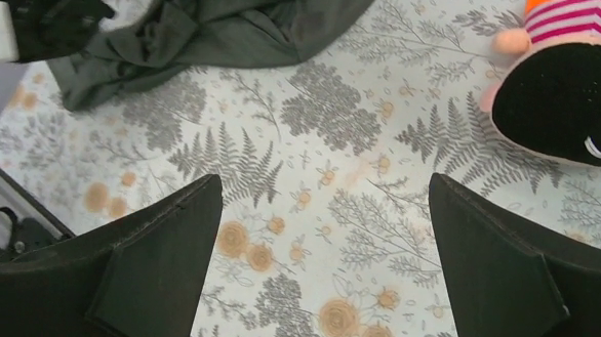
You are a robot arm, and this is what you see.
(1) To avoid the striped shirt at [598, 14], does the gripper go right or left?
Solution: left
(2) Is the doll to the right of the dark grey cloth at [268, 6] or to the left of it, in the image?
Solution: right
(3) If the dark grey cloth at [268, 6] is the reference, is the doll farther from the camera or closer?
Solution: closer
(4) To get the striped shirt at [598, 14] to the doll, which way does it have to go in the frame: down or up?
Solution: down
(5) Would you say the dark grey cloth at [268, 6] is closer to the viewer than the striped shirt at [598, 14], or farther from the viewer?
Solution: farther
(6) Vertical direction only, in the image: which way is the dark grey cloth at [268, 6] from the doll, up or down?
Solution: up
